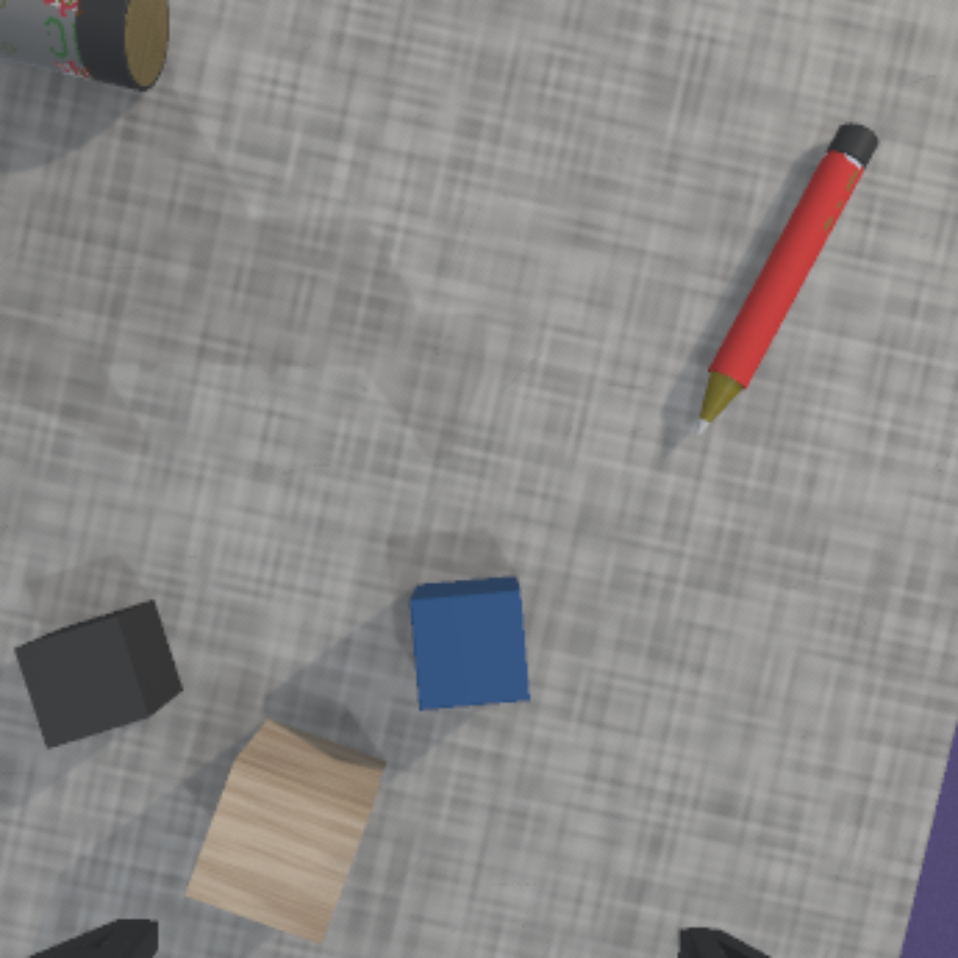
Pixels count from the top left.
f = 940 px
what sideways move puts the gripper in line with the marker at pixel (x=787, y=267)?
Right by 10.0 cm.
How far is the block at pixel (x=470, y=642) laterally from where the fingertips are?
Right by 0.5 cm.
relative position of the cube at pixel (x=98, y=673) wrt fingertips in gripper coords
Left by 9.9 cm; up by 1.5 cm; forward by 12.0 cm.
